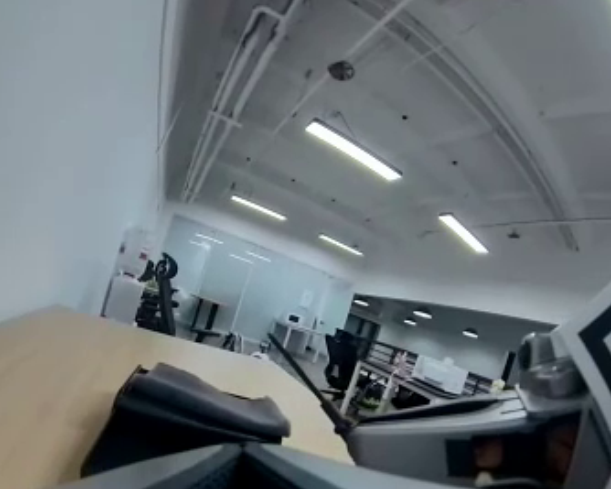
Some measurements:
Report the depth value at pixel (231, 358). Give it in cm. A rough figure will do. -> Approximately 98 cm.
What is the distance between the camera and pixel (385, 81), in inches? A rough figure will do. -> Somewhere near 117 in.
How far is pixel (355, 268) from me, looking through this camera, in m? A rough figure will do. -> Roughly 5.85 m.
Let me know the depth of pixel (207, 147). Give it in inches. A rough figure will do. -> Estimated at 143 in.
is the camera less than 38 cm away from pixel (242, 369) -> No
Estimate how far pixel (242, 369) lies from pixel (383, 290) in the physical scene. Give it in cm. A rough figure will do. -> I'd say 522 cm.
